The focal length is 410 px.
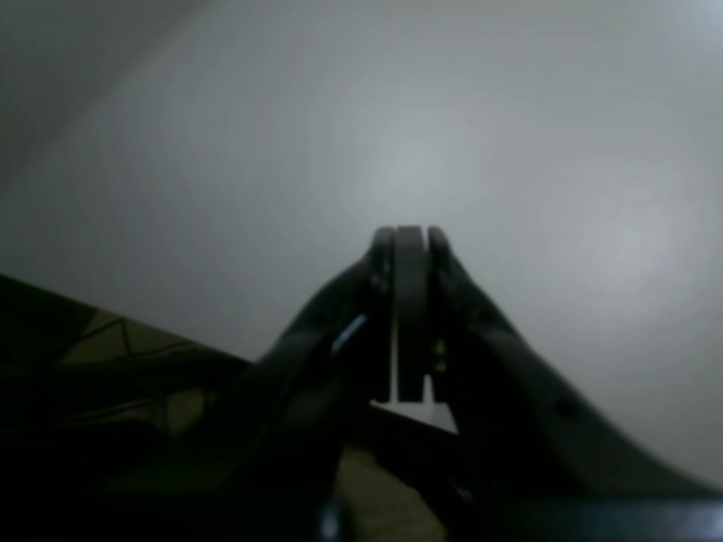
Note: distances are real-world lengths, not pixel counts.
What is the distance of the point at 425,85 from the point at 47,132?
209 millimetres

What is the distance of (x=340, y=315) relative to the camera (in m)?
0.086

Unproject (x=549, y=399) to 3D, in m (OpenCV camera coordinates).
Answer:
(0.030, 0.020, 0.062)

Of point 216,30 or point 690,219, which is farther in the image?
point 216,30

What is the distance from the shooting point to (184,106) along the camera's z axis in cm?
23.2

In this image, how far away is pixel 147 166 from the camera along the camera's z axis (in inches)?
9.03

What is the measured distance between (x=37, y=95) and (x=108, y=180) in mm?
73

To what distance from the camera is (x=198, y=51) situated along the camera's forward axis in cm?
23.7

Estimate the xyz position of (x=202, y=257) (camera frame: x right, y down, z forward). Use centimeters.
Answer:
(-7.9, -0.7, 21.6)

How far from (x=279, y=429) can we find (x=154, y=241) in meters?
0.187

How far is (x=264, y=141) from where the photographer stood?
0.720ft

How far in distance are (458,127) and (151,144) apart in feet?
0.532

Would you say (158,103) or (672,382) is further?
(158,103)

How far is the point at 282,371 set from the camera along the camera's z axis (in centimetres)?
7.1

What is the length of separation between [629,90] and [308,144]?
0.161 m

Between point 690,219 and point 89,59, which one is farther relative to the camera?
point 89,59

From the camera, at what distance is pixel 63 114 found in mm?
245

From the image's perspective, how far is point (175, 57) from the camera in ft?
0.783

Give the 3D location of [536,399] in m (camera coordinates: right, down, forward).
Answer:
(0.028, 0.020, 0.061)

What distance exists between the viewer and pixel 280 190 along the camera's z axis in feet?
0.700

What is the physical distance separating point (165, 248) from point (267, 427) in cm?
18.4
